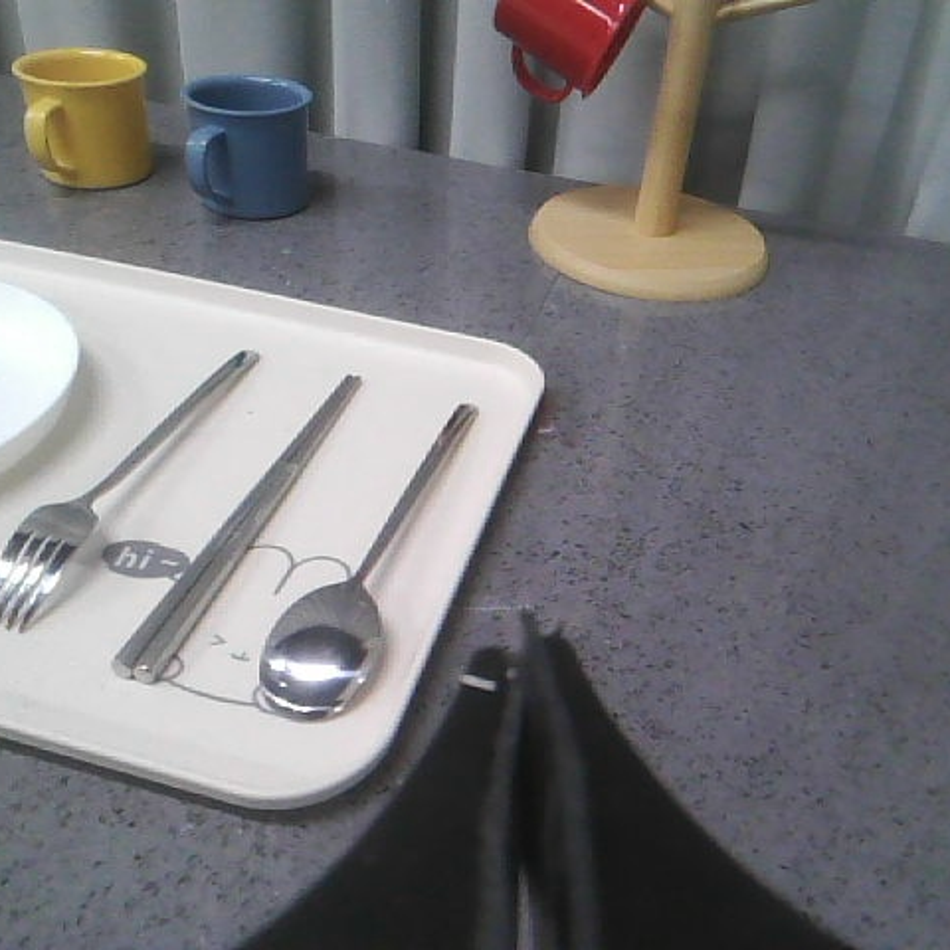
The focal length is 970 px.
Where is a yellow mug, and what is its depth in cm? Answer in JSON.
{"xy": [88, 139], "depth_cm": 60.2}
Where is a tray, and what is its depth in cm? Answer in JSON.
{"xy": [198, 733], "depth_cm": 29.5}
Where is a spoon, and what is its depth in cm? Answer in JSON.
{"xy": [325, 644], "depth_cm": 31.4}
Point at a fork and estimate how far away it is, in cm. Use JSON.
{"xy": [34, 555], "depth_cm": 33.4}
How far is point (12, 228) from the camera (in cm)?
55.7
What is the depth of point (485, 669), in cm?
11.4
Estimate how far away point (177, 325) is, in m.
0.484
